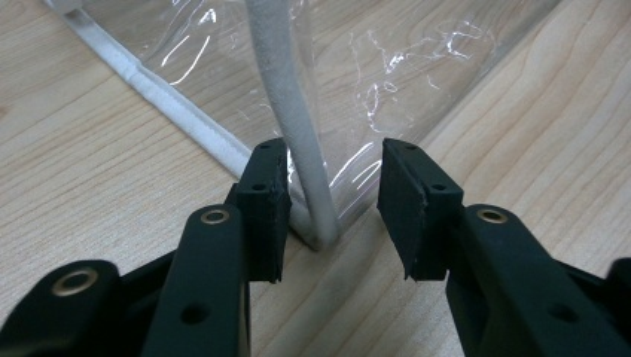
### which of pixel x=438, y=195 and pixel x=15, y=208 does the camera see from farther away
Pixel x=15, y=208 is further.

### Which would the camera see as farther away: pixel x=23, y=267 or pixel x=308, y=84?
It would be pixel x=308, y=84.

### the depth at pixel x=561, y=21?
Maybe 16.5 centimeters.

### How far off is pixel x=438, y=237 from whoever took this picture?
It's 7.0 centimeters away.

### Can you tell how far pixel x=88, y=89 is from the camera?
Roughly 14.0 centimeters from the viewpoint.

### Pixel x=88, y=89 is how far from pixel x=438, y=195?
About 15.1 centimeters.

